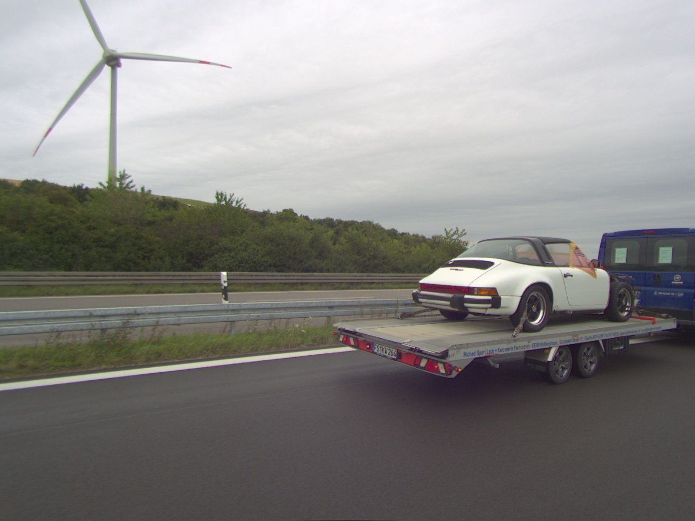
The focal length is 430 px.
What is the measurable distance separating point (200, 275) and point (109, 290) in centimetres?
388

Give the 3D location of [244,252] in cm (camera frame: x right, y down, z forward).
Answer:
(-588, -42, 2463)

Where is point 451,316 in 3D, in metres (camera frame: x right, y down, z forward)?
(1.20, 0.62, 4.89)

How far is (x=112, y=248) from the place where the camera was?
2193cm

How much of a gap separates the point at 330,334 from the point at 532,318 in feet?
11.1

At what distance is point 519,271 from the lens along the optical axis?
17.8 ft

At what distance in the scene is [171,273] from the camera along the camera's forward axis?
1988 cm

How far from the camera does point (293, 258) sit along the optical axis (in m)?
26.8

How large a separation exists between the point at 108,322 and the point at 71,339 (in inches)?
44.9

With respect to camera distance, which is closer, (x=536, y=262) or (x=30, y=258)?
(x=536, y=262)

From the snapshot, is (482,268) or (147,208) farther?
(147,208)

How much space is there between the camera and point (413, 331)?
16.8 ft

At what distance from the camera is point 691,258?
7.70 meters

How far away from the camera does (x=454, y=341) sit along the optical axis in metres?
4.48

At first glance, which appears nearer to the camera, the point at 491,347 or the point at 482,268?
the point at 491,347

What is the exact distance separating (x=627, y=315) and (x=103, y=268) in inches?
751

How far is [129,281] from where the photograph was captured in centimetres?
1999

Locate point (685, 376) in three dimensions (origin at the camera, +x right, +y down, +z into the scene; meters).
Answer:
(4.54, 1.50, 5.68)

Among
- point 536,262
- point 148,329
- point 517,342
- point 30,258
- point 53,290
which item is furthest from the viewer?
point 30,258

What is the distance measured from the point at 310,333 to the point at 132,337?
3292 millimetres

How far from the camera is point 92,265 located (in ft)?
66.7

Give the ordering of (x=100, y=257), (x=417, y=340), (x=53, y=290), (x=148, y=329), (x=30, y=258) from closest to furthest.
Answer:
(x=417, y=340) → (x=148, y=329) → (x=53, y=290) → (x=30, y=258) → (x=100, y=257)

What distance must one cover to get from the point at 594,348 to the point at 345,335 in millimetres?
5344
